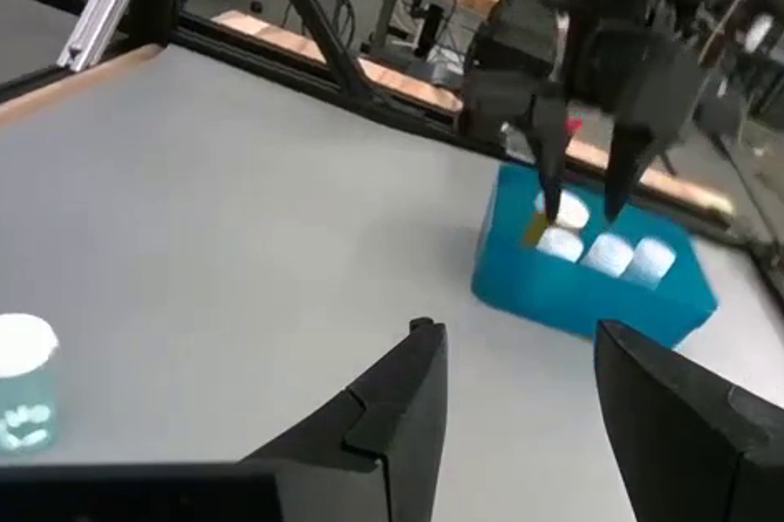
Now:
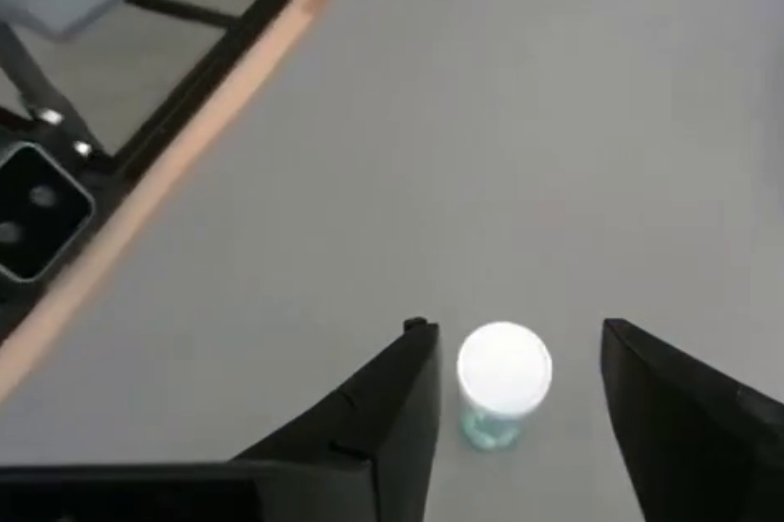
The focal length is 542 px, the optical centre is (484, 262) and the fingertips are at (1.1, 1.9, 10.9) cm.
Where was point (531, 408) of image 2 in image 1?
[34, 370]
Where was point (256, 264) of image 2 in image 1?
out of view
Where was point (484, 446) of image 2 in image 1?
[9, 448]
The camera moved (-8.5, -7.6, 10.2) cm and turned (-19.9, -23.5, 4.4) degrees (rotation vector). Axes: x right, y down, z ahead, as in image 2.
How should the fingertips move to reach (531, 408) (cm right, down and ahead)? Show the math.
In image 1: (34, 370)
Lens distortion: small
With the camera's turn undone = (34, 370) rotated by (19.9, 23.5, -4.4) degrees = (331, 195)
Disparity in y = 195 - 408 = -213 px
Pixels from centre = 195 - 262 = -67 px
Depth = (focal length * move down - pixels from centre * move ahead) / disparity = (542 * (-7.6) - (-67) * 10.2) / (-213) = (-4119.2 - (-683.4)) / (-213) = -3435.8 / (-213) = 16.1 cm
Right of the camera = (x - centre x) * depth / focal length = (531 - 484) * 16.1 / 542 = 1.4 cm
Down from the camera = (y - centre y) * depth / focal length = (408 - 262) * 16.1 / 542 = 4.3 cm
From the fingertips = (right, down, depth) - fingertips = (1.4, 4.3, 16.1) - (1.1, 1.9, 10.9) = (0.3, 2.4, 5.2) cm
Is that point where the fingertips would close? no
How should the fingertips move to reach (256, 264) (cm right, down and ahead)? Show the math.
In image 1: out of view, so can't triangulate
Depth by eye ~ 24.6 cm
Right of the camera = (x - centre x) * depth / focal length = (256 - 484) * 24.6 / 542 = -10.3 cm
Down from the camera = (y - centre y) * depth / focal length = (264 - 262) * 24.6 / 542 = 0.1 cm
From the fingertips = (right, down, depth) - fingertips = (-10.3, 0.1, 24.6) - (1.1, 1.9, 10.9) = (-11.4, -1.8, 13.7) cm
Is that point where the fingertips would close? no
